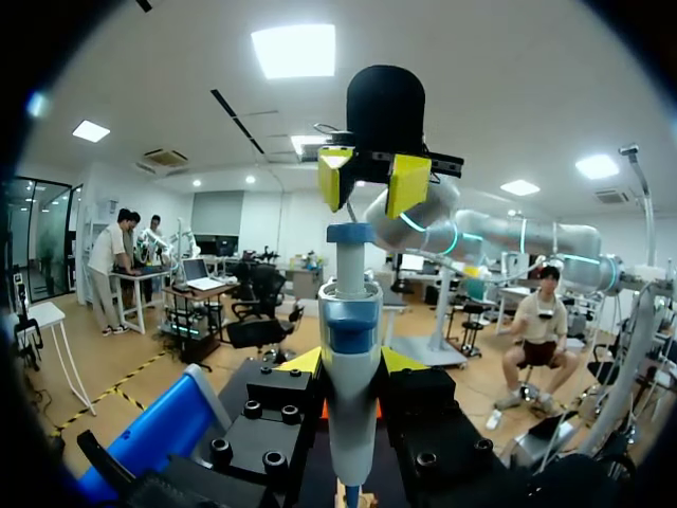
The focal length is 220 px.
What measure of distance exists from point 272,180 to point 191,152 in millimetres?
1928

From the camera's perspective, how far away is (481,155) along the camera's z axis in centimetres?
245.0

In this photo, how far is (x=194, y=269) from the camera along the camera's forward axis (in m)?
1.88

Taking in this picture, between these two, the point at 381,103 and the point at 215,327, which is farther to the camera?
the point at 215,327

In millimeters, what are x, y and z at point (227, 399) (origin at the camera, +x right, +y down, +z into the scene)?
(-331, 368, 466)

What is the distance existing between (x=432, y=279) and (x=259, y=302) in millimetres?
4170

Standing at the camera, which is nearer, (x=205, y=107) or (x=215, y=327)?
(x=205, y=107)

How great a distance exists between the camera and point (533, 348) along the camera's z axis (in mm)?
1274

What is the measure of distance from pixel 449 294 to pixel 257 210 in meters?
4.69

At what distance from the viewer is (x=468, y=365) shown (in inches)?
84.48

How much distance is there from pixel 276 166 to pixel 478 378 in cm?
427.0

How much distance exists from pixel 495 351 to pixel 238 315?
3186 millimetres

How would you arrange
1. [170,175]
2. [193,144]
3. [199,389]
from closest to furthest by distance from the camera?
[199,389] → [193,144] → [170,175]

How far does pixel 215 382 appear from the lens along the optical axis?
1.48m

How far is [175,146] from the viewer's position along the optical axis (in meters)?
2.28

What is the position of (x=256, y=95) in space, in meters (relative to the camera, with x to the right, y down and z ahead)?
(-0.898, -1.637, 1.582)

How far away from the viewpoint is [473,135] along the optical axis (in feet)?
6.65

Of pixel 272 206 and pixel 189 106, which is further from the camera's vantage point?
pixel 272 206

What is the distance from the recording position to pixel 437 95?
58.37 inches

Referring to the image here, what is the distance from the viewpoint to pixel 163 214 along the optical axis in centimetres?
395.7

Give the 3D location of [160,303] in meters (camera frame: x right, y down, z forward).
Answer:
(-3.224, 0.657, 2.786)

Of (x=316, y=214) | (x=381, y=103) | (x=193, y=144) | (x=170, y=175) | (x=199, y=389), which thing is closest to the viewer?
(x=381, y=103)

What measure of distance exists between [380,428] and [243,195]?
5859 mm
